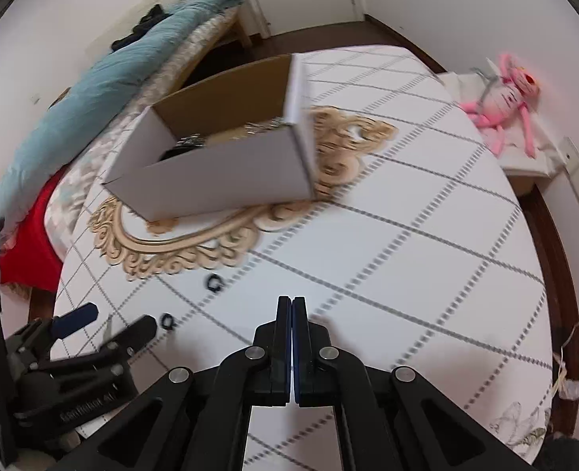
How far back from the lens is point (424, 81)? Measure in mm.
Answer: Point (424, 81) sits about 222 mm away.
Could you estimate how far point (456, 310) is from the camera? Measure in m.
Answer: 0.119 m, roughly.
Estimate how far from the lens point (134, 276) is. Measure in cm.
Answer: Depth: 20.0 cm.
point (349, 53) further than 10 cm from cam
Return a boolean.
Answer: True
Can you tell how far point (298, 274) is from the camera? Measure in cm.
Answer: Roughly 15.9 cm from the viewpoint.
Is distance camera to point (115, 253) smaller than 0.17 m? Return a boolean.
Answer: False
